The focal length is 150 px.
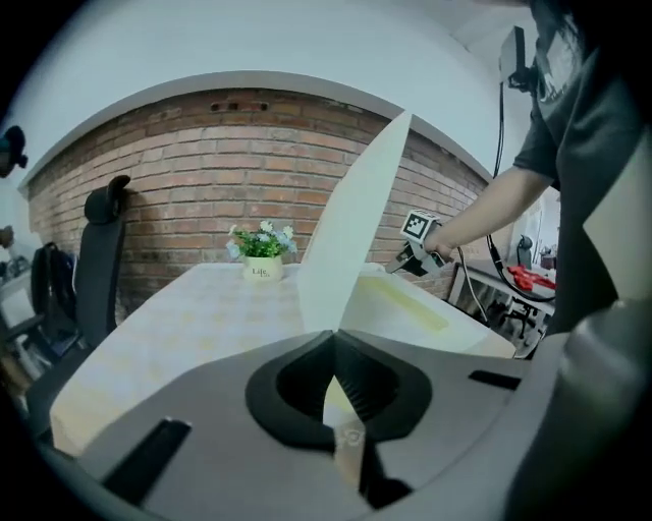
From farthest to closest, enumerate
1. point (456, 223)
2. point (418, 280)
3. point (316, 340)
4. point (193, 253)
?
point (418, 280) → point (193, 253) → point (456, 223) → point (316, 340)

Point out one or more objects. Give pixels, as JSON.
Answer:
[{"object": "cover", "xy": [352, 234]}]

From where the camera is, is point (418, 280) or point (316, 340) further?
point (418, 280)

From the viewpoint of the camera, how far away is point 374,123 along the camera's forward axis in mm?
542

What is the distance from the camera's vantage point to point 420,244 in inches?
13.21

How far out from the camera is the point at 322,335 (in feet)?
0.322

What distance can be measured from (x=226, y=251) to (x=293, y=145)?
0.478 m

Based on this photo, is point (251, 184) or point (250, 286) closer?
point (250, 286)

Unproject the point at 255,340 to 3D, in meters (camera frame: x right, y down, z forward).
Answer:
(-0.123, 0.140, 0.228)

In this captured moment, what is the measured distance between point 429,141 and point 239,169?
955 mm

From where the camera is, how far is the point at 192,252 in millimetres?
482

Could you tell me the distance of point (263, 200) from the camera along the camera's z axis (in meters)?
0.520

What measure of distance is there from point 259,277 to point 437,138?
101.2 centimetres

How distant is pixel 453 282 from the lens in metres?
0.990

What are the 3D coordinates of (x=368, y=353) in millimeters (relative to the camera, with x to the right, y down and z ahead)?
(22, 52, 74)

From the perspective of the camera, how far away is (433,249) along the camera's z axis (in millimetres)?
326

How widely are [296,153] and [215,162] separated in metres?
0.303

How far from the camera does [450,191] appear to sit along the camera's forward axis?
77.3cm
